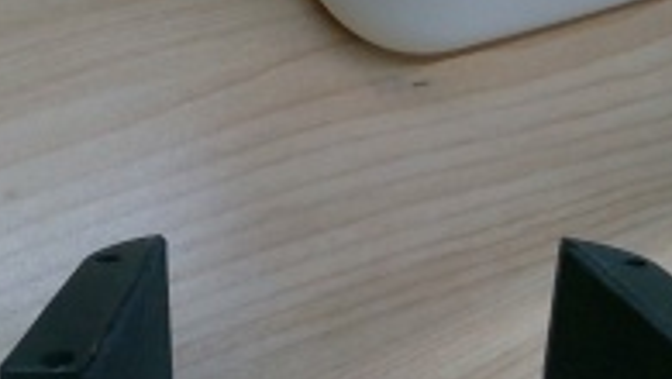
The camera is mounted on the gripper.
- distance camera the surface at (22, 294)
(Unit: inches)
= 6.4
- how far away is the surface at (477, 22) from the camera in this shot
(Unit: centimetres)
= 21.1
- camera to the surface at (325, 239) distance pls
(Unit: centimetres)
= 19.0
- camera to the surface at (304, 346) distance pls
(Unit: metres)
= 0.175
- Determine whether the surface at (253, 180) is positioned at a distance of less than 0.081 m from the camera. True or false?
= false
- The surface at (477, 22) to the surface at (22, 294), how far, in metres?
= 0.137
